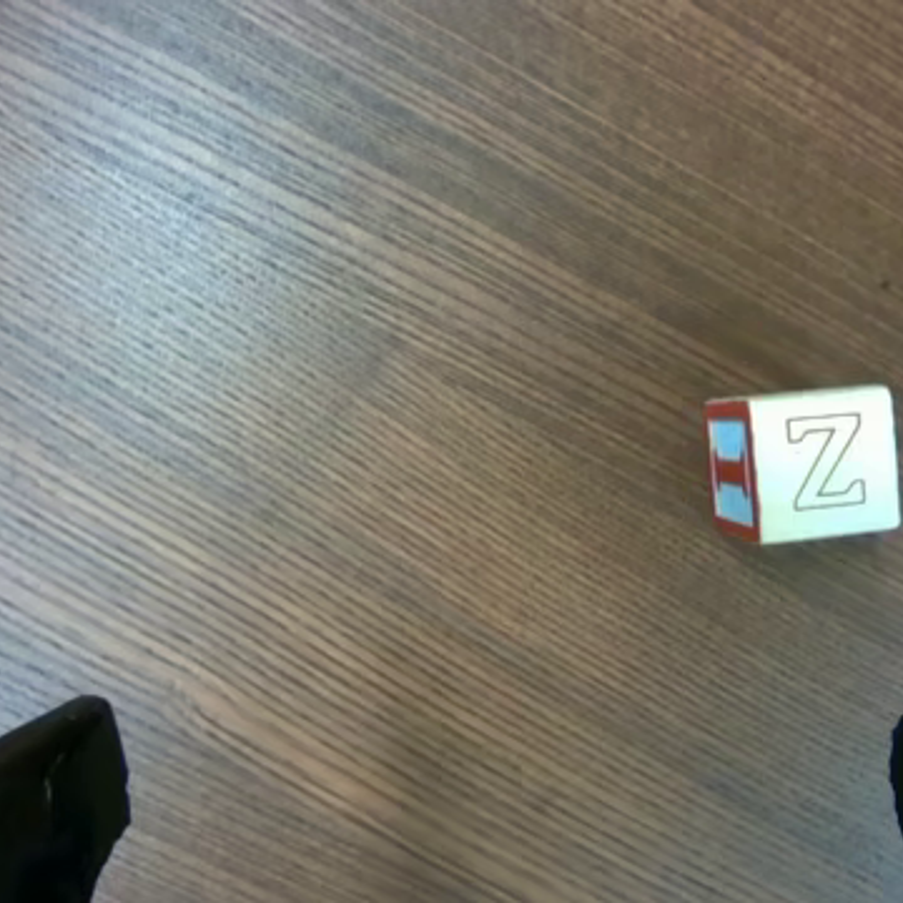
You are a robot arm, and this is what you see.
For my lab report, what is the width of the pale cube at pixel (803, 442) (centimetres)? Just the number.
3.8
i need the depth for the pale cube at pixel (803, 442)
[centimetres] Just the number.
16.3
